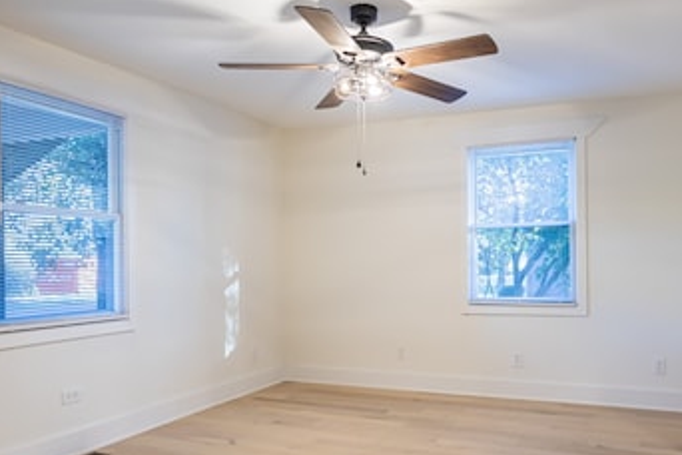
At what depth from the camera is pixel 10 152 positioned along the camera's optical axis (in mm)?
3344

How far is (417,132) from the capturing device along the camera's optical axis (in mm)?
4844

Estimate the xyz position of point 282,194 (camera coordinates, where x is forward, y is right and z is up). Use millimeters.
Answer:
(5506, -552, 317)

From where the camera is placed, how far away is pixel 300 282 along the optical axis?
5369 millimetres

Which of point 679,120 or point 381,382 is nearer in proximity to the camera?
point 679,120

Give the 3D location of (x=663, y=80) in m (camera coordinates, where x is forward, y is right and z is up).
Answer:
(3.60, 2.34, 1.06)

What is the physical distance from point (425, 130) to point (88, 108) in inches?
103

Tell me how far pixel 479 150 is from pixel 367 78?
2.21 m

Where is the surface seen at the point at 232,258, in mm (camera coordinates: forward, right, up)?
(4844, -926, -291)

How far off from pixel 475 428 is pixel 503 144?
7.76ft

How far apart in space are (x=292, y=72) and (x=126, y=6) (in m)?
1.14

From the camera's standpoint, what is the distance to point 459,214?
182 inches

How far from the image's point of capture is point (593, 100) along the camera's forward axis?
412 centimetres

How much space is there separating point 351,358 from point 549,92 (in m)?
2.96

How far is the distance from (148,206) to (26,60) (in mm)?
1139

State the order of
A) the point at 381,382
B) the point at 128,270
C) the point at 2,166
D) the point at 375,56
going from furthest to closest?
the point at 381,382 → the point at 128,270 → the point at 2,166 → the point at 375,56

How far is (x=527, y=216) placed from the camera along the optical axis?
4.39m

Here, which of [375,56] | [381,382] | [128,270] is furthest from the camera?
[381,382]

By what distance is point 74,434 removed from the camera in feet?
11.4

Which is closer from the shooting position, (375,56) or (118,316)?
(375,56)

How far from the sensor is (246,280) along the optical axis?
197 inches

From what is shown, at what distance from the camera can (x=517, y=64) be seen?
340 cm

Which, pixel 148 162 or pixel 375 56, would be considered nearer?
pixel 375 56
